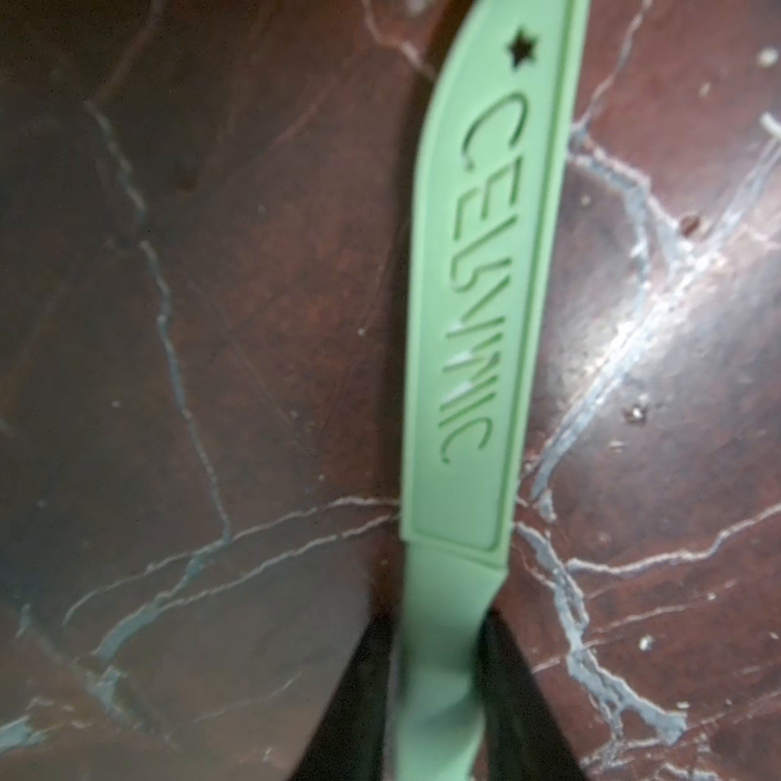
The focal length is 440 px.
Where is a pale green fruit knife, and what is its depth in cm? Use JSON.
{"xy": [502, 104], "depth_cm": 5.7}
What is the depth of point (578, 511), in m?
0.083
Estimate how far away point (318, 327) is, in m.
0.070
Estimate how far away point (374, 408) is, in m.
0.075
